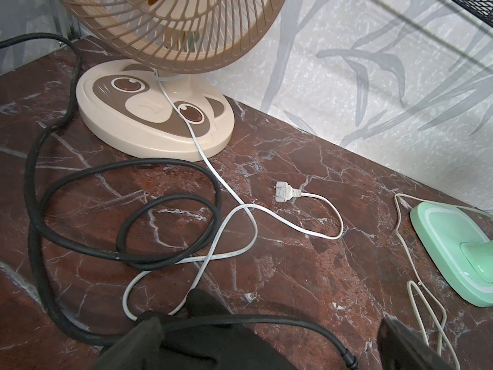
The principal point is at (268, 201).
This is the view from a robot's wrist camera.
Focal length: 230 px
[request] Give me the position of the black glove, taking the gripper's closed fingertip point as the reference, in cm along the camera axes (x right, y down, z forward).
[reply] (-3.9, 7.7, 9.3)
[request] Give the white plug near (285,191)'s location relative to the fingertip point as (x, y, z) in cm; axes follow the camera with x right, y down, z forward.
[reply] (2.4, -6.5, 24.1)
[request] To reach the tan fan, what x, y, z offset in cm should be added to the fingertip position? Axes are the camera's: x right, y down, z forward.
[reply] (-9.2, -20.8, 13.8)
